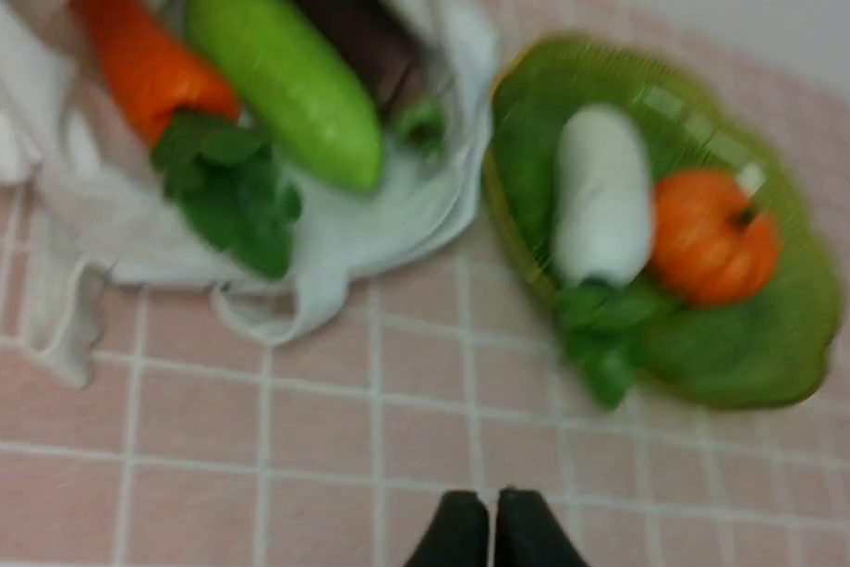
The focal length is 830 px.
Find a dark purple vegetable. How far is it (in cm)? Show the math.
Pixel: (377, 47)
Edges: (360, 80), (415, 39)
Apparent span = sqrt((415 - 360)^2 + (80 - 39)^2) = 69 px
Actual span: about 2.8 cm
Depth = focal length * actual span / apparent span = 830 * 2.8 / 69 = 33.7 cm
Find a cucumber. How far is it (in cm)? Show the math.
Pixel: (254, 35)
Edges: (257, 115), (335, 50)
Apparent span = sqrt((335 - 257)^2 + (115 - 50)^2) = 102 px
Actual span: about 4.3 cm
Depth = focal length * actual span / apparent span = 830 * 4.3 / 102 = 35.0 cm
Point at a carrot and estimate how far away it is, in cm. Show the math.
Pixel: (160, 77)
Edges: (109, 87), (181, 43)
Apparent span = sqrt((181 - 109)^2 + (87 - 43)^2) = 84 px
Actual span: about 2.8 cm
Depth = focal length * actual span / apparent span = 830 * 2.8 / 84 = 27.7 cm
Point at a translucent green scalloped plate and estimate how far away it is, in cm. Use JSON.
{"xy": [734, 357], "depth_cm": 46.7}
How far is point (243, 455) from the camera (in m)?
0.311
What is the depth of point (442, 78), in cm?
33.4
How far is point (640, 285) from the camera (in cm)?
46.6
